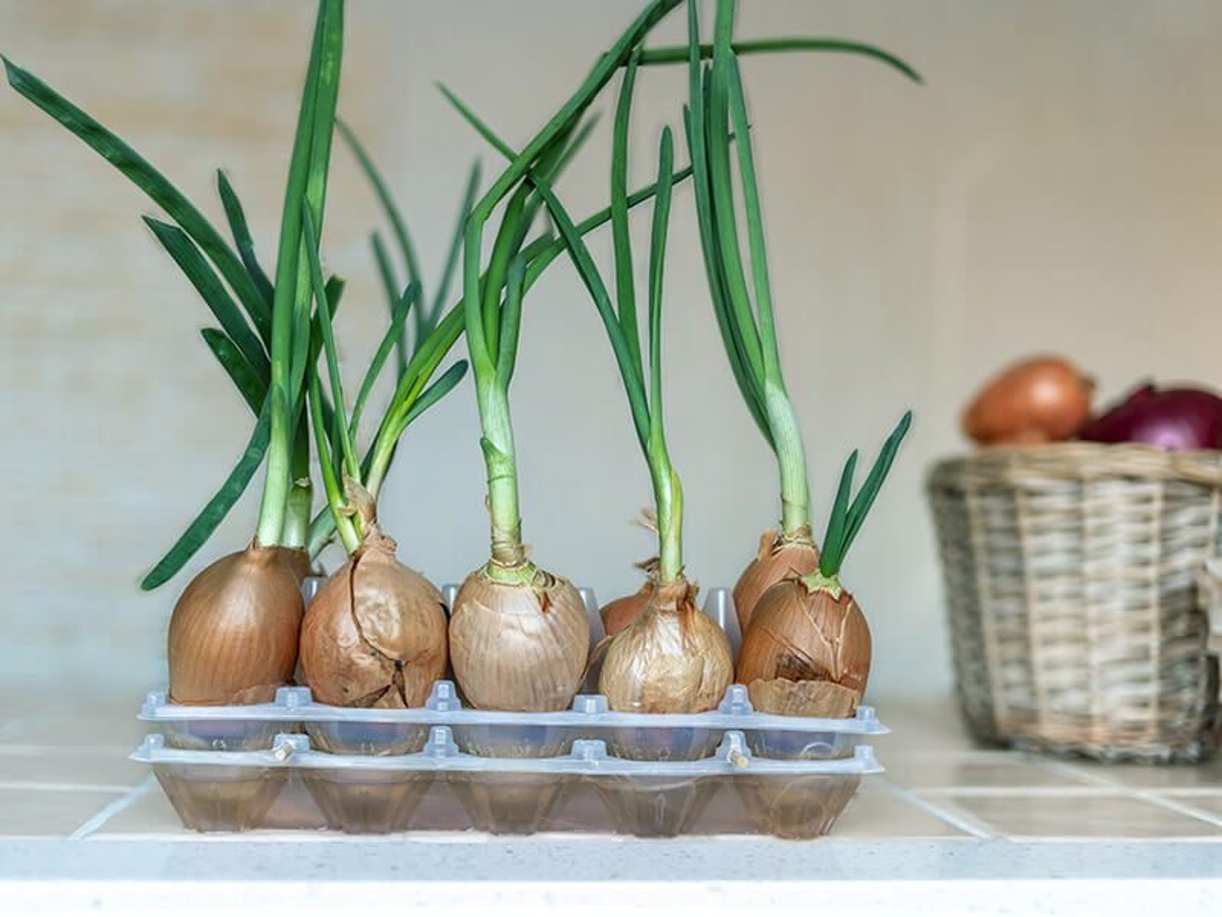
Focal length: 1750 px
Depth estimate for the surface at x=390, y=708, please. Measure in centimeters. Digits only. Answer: 58.2
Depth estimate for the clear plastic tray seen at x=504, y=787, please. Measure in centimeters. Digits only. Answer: 59.2
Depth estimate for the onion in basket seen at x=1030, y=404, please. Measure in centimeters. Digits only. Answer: 93.6
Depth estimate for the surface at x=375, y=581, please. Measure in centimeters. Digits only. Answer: 57.4
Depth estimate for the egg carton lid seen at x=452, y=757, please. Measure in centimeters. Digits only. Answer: 58.2
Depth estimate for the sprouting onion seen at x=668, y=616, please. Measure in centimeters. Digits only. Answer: 58.4
